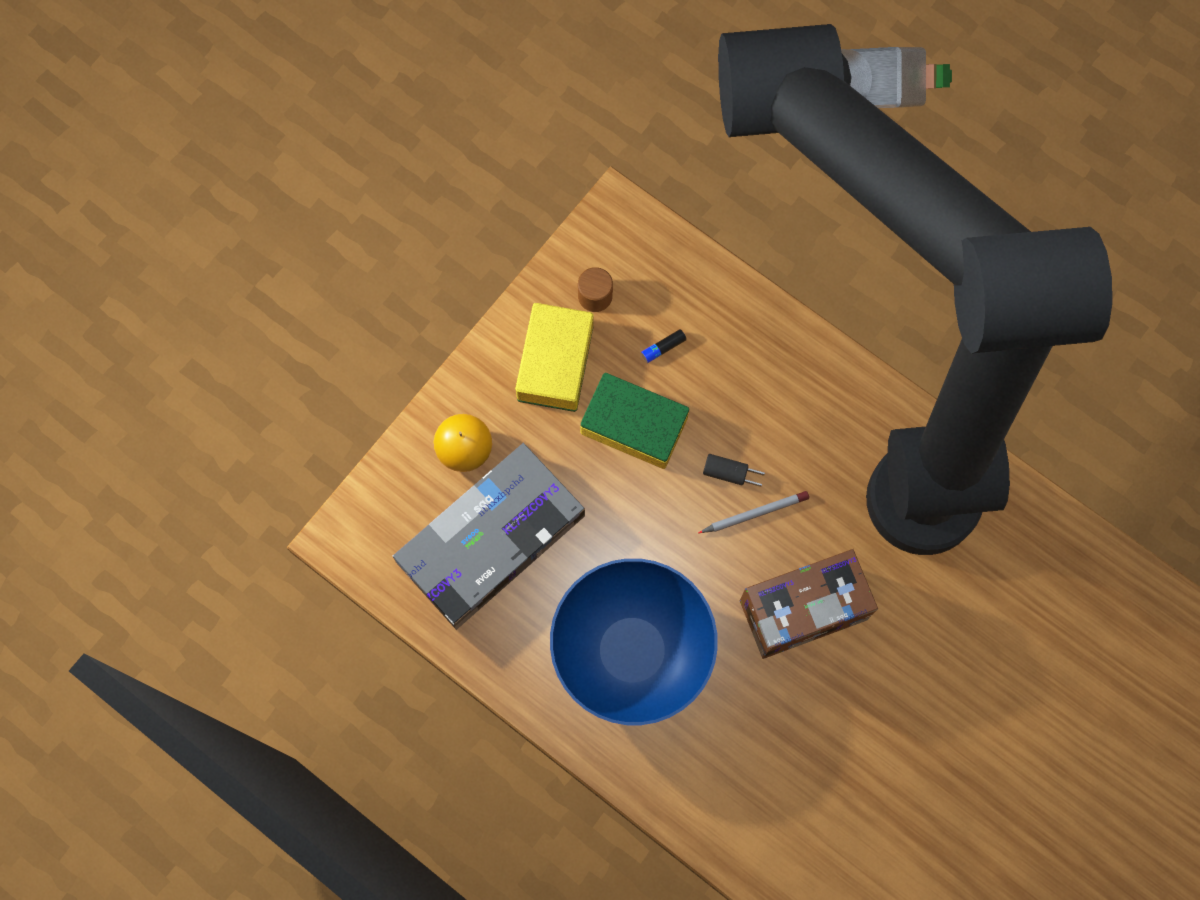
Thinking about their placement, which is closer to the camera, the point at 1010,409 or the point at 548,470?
the point at 1010,409

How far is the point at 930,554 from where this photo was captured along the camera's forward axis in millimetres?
1703

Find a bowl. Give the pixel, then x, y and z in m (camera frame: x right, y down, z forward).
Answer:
[633, 641], at (0.034, 0.197, 1.680)

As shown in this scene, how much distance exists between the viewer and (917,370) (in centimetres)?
263.5

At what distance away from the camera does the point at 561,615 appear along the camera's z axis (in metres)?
1.643

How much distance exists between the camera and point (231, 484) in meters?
2.578

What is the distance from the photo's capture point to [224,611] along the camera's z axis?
2.524 m

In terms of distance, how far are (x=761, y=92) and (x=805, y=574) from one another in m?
0.489

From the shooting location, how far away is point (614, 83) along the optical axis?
109.06 inches

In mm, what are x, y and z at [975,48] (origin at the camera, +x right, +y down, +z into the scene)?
(641, -686, 2791)

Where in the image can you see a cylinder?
[595, 289]

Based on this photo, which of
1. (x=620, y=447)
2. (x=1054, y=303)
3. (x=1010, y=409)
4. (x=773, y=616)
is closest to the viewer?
(x=1054, y=303)

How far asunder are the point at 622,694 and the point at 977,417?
47.9 centimetres

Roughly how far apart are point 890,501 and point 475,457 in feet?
1.415

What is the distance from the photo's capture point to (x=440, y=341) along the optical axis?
264.4 cm

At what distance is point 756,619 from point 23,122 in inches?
68.49

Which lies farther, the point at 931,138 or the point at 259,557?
the point at 931,138

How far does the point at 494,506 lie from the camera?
66.25 inches

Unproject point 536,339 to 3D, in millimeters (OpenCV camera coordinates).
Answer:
(-67, -117, 1730)
